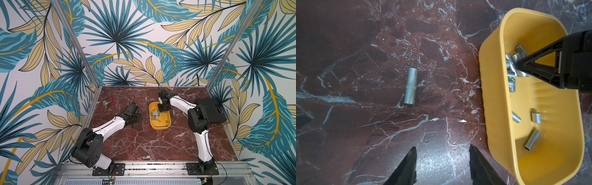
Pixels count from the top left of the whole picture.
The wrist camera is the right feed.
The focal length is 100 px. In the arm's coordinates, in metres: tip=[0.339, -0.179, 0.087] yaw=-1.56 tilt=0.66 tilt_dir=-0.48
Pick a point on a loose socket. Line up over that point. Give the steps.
Loose socket: pixel (411, 85)
Spot straight below the gripper: (428, 131)
Error right in the image ≈ -0.027 m
Error up in the image ≈ 0.064 m
Image right, in the arm's axes = (cos(yaw), sin(yaw)) = (cos(-1.56), sin(-1.56)) = (0.011, -1.000)
Image up, in the arm's axes = (-sin(yaw), cos(yaw)) = (1.000, 0.011)
Move = error right * image right + error up * image up = -0.027 * (0.011, -1.000) + 0.064 * (1.000, 0.011) = (0.064, 0.028) m
New position = tip + move = (0.339, -0.179) + (0.064, 0.028) = (0.403, -0.151) m
Length of the move = sqrt(0.064^2 + 0.028^2) = 0.070 m
Lined up before the move (within 0.02 m)? 0.070 >= 0.02, so no
